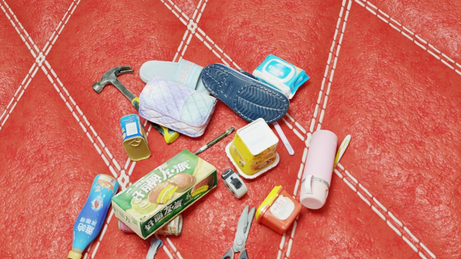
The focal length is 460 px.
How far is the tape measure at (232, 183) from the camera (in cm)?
112.9
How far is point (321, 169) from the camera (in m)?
1.061
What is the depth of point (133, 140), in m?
1.195
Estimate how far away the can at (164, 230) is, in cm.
111.6
